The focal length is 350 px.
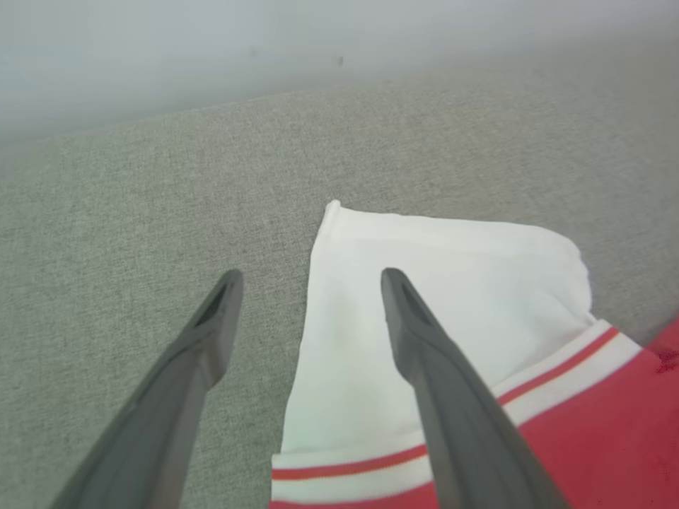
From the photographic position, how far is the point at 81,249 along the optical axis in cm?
14.6

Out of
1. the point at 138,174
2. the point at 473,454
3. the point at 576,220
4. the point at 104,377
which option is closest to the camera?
the point at 473,454

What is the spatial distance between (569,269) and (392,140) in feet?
0.38

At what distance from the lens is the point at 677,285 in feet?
0.64

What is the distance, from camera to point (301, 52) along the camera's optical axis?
370 mm

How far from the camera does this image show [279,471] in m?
0.13

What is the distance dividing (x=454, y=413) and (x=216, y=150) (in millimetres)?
168

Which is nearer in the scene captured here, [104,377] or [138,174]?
[104,377]

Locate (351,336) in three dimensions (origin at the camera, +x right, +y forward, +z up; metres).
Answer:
(0.005, 0.150, -0.036)

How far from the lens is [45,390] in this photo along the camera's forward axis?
121 mm

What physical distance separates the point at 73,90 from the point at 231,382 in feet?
1.11

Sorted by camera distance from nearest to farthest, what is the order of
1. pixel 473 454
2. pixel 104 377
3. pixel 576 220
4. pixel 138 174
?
1. pixel 473 454
2. pixel 104 377
3. pixel 138 174
4. pixel 576 220

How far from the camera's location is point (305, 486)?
12.6 cm

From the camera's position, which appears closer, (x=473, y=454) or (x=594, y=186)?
(x=473, y=454)

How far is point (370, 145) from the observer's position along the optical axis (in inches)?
7.76

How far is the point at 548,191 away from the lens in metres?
0.20

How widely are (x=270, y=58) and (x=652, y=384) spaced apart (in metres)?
0.40

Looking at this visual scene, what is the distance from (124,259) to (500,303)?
176 mm

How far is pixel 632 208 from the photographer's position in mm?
211

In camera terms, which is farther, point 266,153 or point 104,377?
point 266,153

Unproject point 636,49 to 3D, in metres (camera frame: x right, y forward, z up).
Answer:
(0.239, 0.290, 0.166)

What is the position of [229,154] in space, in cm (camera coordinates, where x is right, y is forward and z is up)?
(-5.8, 18.1, 5.3)

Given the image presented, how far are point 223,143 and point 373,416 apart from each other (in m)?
0.15
